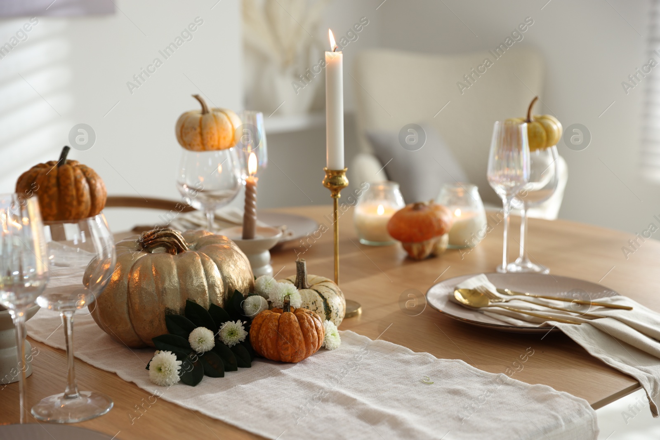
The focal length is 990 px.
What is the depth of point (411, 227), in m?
1.526
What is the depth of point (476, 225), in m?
1.609
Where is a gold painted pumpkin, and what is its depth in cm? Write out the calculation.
Position in the image: (167, 281)
Edge pixels: (92, 313), (239, 250)
Size in the image = √((239 - 92)² + (313 - 250)²) = 160 px
Real size ≈ 18.9 cm
Distance from the camera = focal length × real size / size in the image = 990 × 18.9 / 160 = 116.9 cm
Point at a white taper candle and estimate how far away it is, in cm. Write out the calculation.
Position in the image: (335, 107)
Edge pixels: (331, 31), (335, 168)
Size in the image = √((335 - 331)² + (168 - 31)²) = 137 px
Real size ≈ 17.2 cm
Distance from the camera = focal length × real size / size in the image = 990 × 17.2 / 137 = 124.3 cm
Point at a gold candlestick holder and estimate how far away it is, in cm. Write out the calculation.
Position in the image: (335, 188)
Edge pixels: (333, 169), (348, 317)
Size in the image = √((348 - 333)² + (317 - 169)²) = 149 px
Real size ≈ 18.9 cm
Distance from the camera = focal length × real size / size in the image = 990 × 18.9 / 149 = 125.6 cm
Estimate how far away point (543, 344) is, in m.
1.192
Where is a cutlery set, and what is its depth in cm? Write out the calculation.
Position in the image: (495, 300)
Edge pixels: (454, 295), (631, 309)
Size in the image = √((631 - 454)² + (309 - 295)²) = 178 px
Real size ≈ 22.9 cm
Distance from the camera = focal length × real size / size in the image = 990 × 22.9 / 178 = 127.4 cm
